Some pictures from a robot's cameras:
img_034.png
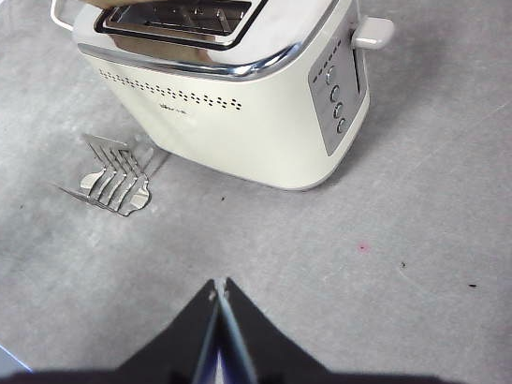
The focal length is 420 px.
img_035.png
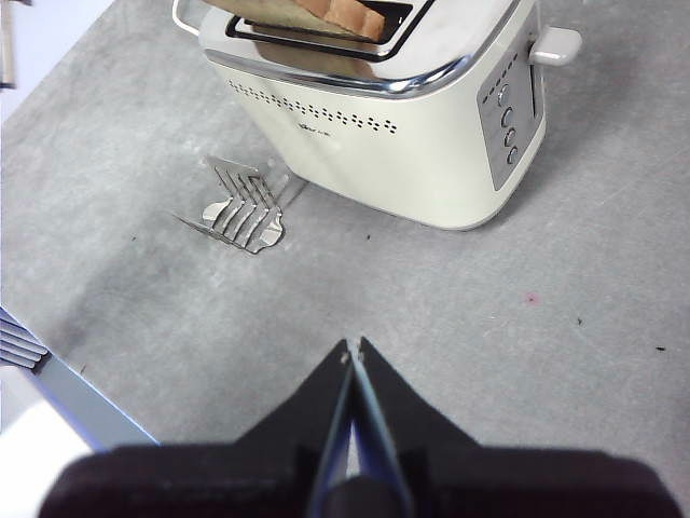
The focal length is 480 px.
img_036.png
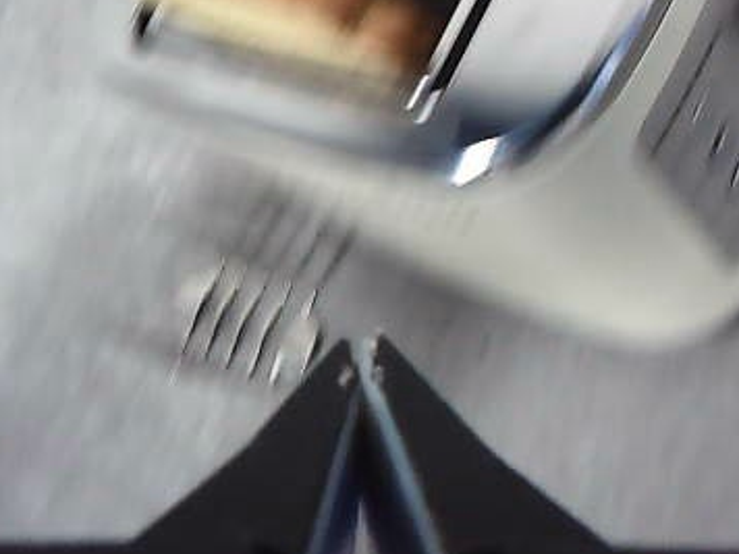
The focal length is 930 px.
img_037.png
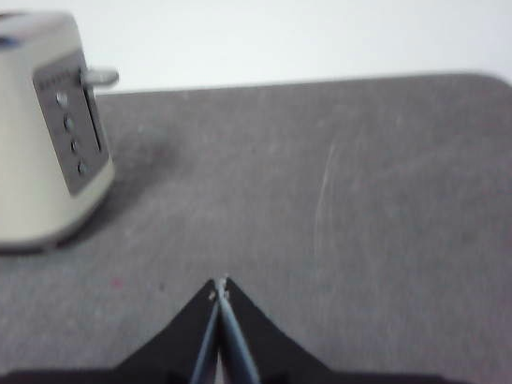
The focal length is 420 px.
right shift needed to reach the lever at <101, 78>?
no
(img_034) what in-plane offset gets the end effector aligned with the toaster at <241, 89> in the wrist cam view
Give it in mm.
15 to the right, 42 up
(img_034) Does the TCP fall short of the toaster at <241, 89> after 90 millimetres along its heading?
yes
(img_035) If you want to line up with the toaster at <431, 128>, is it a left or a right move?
right
